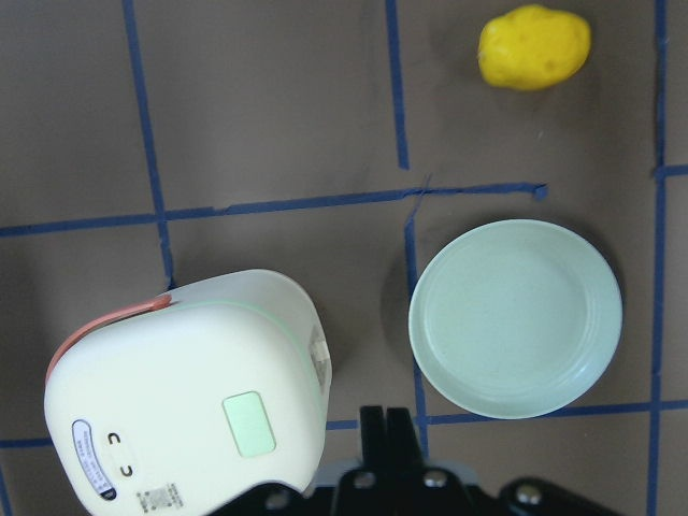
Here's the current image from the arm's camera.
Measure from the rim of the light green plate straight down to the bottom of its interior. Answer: 15 mm
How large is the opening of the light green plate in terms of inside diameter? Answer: 188 mm
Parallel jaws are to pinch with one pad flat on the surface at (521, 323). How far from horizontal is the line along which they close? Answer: 90 deg
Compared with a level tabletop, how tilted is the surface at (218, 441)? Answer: 2 deg
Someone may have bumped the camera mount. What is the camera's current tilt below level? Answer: 78 deg
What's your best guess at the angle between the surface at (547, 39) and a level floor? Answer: 7 deg
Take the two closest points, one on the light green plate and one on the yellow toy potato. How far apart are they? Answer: 115 mm
